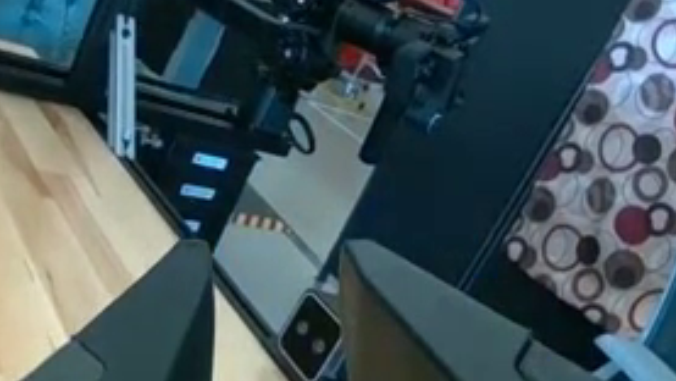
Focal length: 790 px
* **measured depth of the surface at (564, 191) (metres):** 2.5
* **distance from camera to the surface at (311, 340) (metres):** 0.5
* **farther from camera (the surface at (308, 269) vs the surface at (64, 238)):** surface at (308, 269)
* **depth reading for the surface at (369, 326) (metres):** 0.1
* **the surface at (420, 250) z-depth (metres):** 2.9
